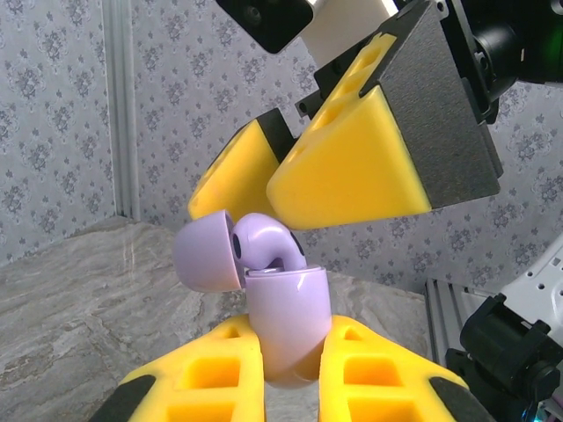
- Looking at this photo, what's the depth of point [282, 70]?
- about 69.2 cm
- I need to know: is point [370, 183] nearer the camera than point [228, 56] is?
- yes
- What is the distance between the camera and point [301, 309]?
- about 7.7 cm
